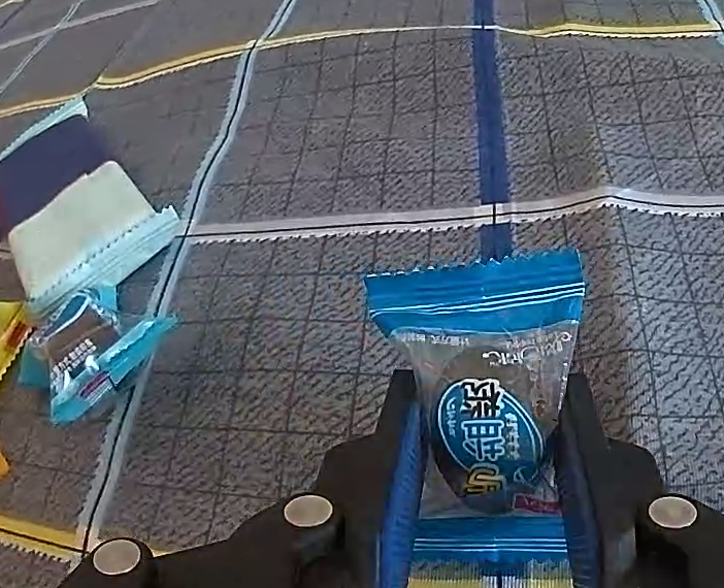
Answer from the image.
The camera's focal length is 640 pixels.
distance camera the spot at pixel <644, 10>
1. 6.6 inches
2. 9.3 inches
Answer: 2
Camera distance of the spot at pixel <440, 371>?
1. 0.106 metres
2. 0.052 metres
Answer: 1
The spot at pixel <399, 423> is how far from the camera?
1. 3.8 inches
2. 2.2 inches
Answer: 1
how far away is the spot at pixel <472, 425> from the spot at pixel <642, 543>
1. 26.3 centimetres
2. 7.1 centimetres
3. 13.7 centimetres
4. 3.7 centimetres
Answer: 4
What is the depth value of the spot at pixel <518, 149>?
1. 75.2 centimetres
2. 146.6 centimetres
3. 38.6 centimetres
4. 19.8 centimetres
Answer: 4
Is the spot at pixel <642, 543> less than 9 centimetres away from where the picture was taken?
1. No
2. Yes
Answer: 2
